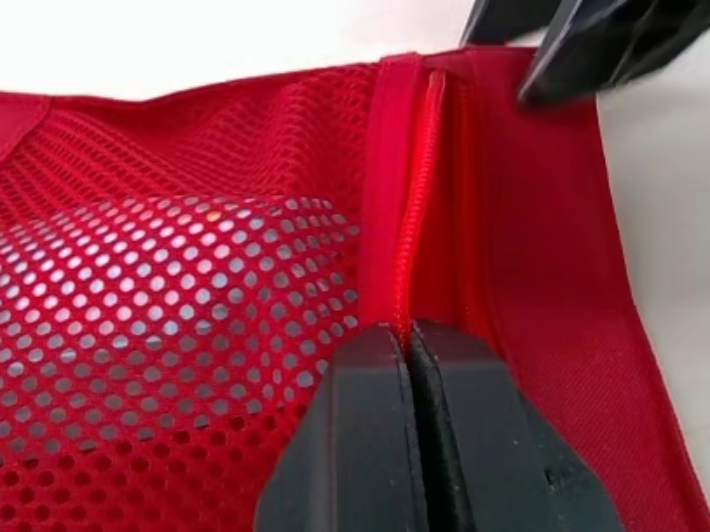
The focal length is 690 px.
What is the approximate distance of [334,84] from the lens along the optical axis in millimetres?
153

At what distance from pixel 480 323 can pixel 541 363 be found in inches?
0.53

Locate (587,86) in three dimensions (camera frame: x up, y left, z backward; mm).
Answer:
(38, -50, -148)

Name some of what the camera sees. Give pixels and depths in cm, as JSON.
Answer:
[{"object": "red zipper", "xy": [423, 190], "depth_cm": 12.6}]

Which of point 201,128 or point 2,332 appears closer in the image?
point 2,332

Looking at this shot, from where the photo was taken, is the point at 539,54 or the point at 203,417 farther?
the point at 539,54

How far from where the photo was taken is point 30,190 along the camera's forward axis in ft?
0.479

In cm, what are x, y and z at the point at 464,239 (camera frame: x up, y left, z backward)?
(0.5, -2.1, -13.3)

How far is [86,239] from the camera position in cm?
12.6

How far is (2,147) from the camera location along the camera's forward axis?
6.29 inches

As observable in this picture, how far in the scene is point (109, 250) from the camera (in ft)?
0.399

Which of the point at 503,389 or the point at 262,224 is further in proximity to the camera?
the point at 262,224

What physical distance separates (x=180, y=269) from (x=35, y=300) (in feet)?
0.087

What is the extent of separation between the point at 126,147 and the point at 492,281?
0.086 meters

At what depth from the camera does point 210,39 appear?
0.841 ft

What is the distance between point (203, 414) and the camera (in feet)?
0.350

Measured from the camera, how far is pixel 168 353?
11.0 centimetres

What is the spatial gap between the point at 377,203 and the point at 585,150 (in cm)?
5.1
